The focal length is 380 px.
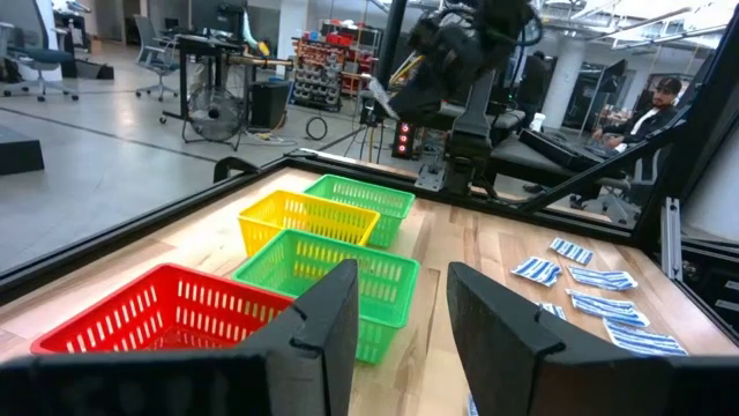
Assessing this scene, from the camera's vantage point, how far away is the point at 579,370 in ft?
0.17

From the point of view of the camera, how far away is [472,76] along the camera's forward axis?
47.2 centimetres

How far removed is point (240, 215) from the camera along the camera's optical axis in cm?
44.3

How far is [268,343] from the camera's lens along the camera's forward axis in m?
0.06

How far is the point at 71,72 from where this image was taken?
3920 mm

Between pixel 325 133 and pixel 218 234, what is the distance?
10.901ft

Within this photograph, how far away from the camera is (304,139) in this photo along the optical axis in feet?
11.80

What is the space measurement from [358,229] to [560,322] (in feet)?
1.48

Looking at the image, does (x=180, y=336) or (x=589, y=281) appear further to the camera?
(x=589, y=281)

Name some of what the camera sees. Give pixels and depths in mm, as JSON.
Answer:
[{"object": "red bin", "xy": [150, 312], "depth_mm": 310}]

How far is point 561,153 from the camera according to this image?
0.99m

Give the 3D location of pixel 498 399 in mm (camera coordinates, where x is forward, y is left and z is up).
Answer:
(74, -25, -37)

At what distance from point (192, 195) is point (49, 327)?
0.920 feet

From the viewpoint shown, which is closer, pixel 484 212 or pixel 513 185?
pixel 484 212

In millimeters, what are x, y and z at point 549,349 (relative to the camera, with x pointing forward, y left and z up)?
(60, -29, -22)

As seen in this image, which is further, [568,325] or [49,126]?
[49,126]

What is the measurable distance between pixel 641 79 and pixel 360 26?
268.4 centimetres

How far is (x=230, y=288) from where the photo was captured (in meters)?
0.32
